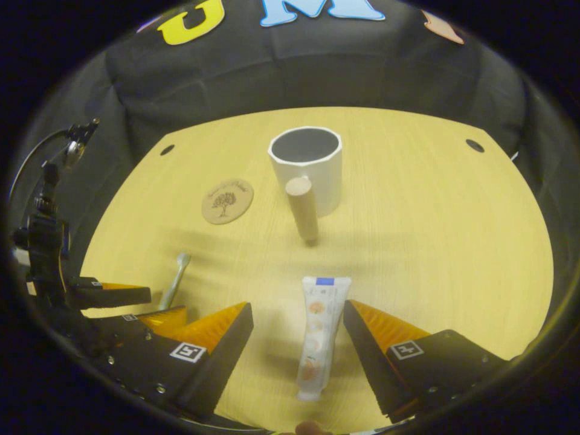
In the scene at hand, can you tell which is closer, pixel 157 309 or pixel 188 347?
pixel 188 347

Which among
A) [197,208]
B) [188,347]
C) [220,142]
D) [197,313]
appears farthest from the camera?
[220,142]

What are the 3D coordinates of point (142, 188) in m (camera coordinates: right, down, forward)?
(-0.346, -0.080, 0.351)

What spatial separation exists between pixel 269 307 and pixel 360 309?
9.2cm

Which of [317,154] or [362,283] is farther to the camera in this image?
[317,154]

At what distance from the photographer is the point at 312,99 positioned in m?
0.447

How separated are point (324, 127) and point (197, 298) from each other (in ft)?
1.263

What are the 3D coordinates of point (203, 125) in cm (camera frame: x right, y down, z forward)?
(-25.5, -30.5, 47.1)

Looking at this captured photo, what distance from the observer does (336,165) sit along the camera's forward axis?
0.166 metres

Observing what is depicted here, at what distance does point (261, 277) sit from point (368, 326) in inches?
4.90

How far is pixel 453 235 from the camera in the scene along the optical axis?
0.171 metres

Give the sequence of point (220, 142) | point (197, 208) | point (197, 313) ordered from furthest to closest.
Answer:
point (220, 142) → point (197, 208) → point (197, 313)

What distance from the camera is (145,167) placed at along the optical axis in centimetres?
41.3

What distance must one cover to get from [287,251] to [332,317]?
9.3 cm

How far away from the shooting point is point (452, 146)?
0.257 meters

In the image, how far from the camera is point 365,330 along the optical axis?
0.316 ft

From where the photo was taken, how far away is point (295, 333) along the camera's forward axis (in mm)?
152

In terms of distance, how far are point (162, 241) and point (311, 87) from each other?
0.532 meters

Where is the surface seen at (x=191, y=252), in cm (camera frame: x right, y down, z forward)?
(-12.9, 5.0, 22.7)

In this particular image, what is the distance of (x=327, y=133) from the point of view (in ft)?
0.580

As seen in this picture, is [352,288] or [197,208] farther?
[197,208]

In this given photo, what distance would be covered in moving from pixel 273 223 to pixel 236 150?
0.206 metres

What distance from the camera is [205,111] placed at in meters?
0.534
